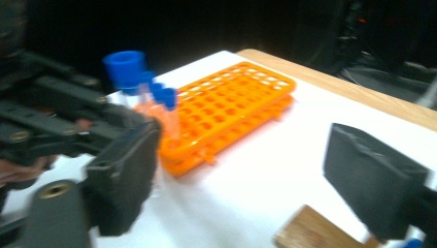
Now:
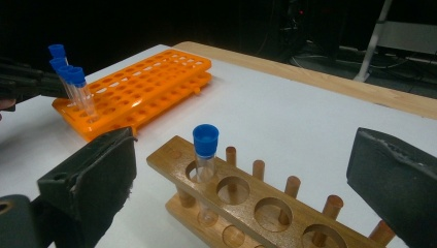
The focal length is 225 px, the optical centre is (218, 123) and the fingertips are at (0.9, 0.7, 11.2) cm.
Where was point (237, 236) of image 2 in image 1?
out of view
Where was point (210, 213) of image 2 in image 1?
out of view
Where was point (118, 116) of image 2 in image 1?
[199, 141]
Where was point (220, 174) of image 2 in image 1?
out of view
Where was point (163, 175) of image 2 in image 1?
out of view
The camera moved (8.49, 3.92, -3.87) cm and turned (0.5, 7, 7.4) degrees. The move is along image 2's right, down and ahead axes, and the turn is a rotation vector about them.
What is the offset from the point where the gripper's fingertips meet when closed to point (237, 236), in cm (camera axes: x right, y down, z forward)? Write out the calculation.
Same point in image 1: out of view, so can't triangulate
Estimated depth ~ 19.7 cm
Right of the camera = (x - centre x) * depth / focal length = (237 - 218) * 19.7 / 225 = 1.7 cm
Down from the camera = (y - centre y) * depth / focal length = (236 - 123) * 19.7 / 225 = 9.9 cm
Offset = (right, down, depth) - fingertips = (1.7, 9.9, 19.7) - (0.9, 0.7, 11.2) = (0.8, 9.2, 8.5) cm
Between the fingers? no
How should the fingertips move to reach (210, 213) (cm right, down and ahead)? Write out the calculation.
Same point in image 1: out of view, so can't triangulate
Estimated depth ~ 20.9 cm
Right of the camera = (x - centre x) * depth / focal length = (210 - 218) * 20.9 / 225 = -0.7 cm
Down from the camera = (y - centre y) * depth / focal length = (213 - 123) * 20.9 / 225 = 8.4 cm
Offset = (right, down, depth) - fingertips = (-0.7, 8.4, 20.9) - (0.9, 0.7, 11.2) = (-1.6, 7.7, 9.7) cm
Between the fingers? no
